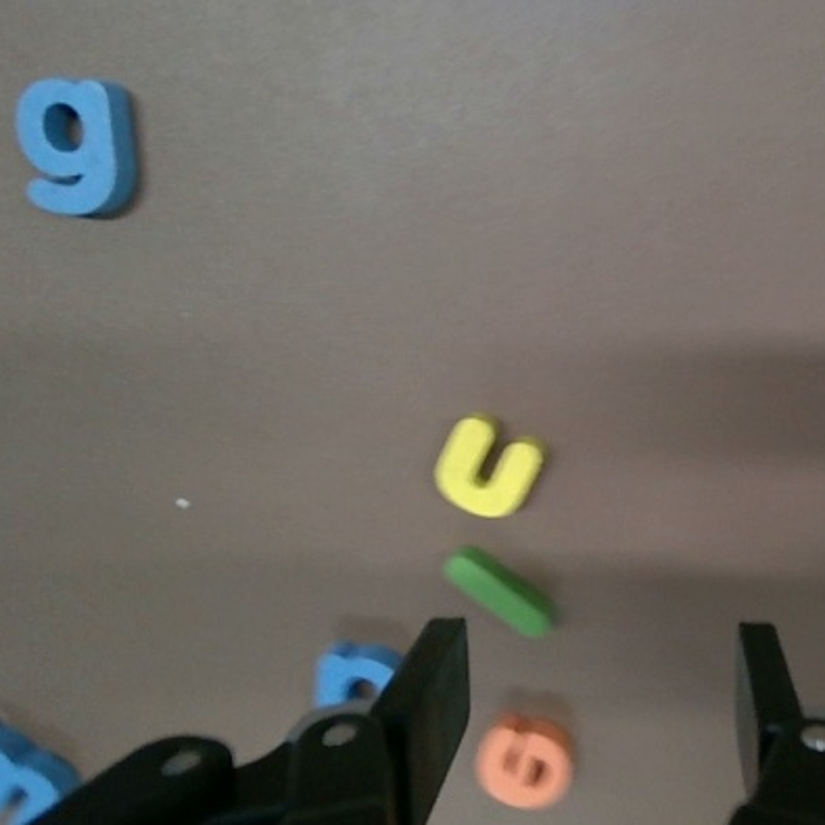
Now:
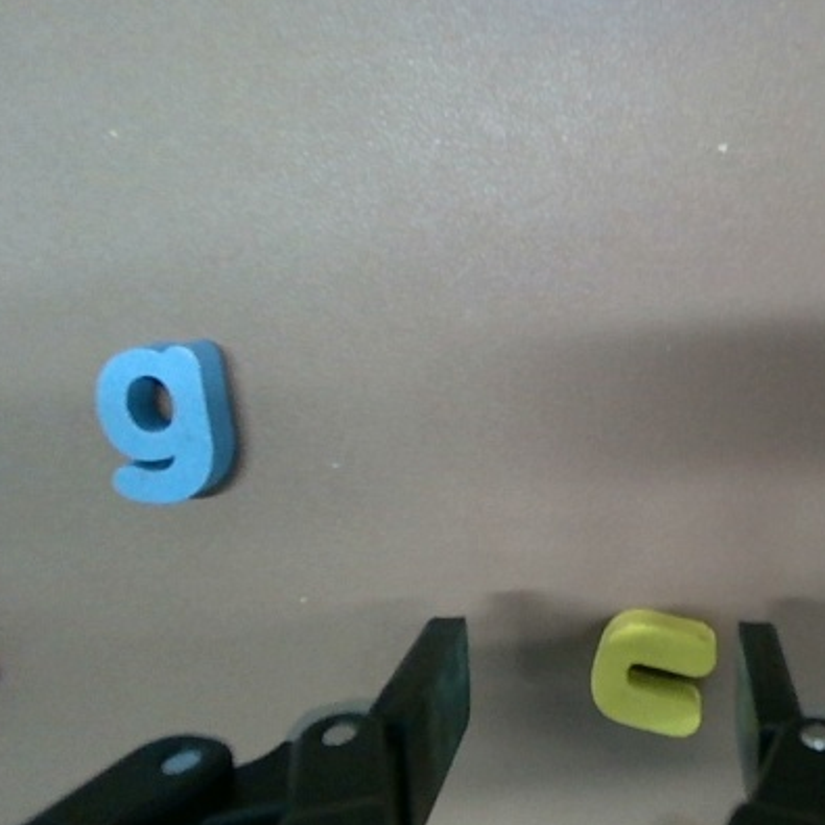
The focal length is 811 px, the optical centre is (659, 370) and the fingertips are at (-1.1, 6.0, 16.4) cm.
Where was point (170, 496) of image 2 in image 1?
[73, 208]
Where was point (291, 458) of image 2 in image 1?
[183, 193]
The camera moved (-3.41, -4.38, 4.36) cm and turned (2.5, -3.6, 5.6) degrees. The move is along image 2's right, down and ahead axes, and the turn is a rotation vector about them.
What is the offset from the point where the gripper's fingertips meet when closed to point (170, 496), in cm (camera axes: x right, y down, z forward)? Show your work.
Match in image 1: (73, 208)
Lens distortion: small
Corrected for the turn = (73, 208) rotated by (-2.5, 3.6, -5.6) degrees = (140, 303)
Disparity in y = 303 − 496 = -193 px
Pixels from centre = 303 − 370 = -67 px
Depth = (focal length × move down − pixels from centre × move ahead) ÷ disparity = (811 × (-4.38) − (-67) × 4.36) ÷ (-193) = (-3552.18 − (-292.12)) ÷ (-193) = -3260.06 ÷ (-193) = 16.9 cm
Right of the camera = (x − centre x) × depth ÷ focal length = (170 − 659) × 16.9 ÷ 811 = -10.2 cm
Down from the camera = (y − centre y) × depth ÷ focal length = (496 − 370) × 16.9 ÷ 811 = 2.6 cm
From the fingertips = (right, down, depth) − fingertips = (-10.2, 2.6, 16.9) − (-1.1, 6.0, 16.4) = (-9.1, -3.4, 0.5) cm
Between the fingers? no
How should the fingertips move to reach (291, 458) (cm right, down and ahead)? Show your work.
Match in image 1: (183, 193)
Lens distortion: small
Corrected for the turn = (183, 193) rotated by (-2.5, 3.6, -5.6) degrees = (240, 278)
Disparity in y = 278 − 458 = -180 px
Pixels from centre = 278 − 370 = -92 px
Depth = (focal length × move down − pixels from centre × move ahead) ÷ disparity = (811 × (-4.38) − (-92) × 4.36) ÷ (-180) = (-3552.18 − (-401.12)) ÷ (-180) = -3151.06 ÷ (-180) = 17.5 cm
Right of the camera = (x − centre x) × depth ÷ focal length = (291 − 659) × 17.5 ÷ 811 = -7.9 cm
Down from the camera = (y − centre y) × depth ÷ focal length = (458 − 370) × 17.5 ÷ 811 = 1.9 cm
From the fingertips = (right, down, depth) − fingertips = (-7.9, 1.9, 17.5) − (-1.1, 6.0, 16.4) = (-6.8, -4.1, 1.1) cm
Between the fingers? no
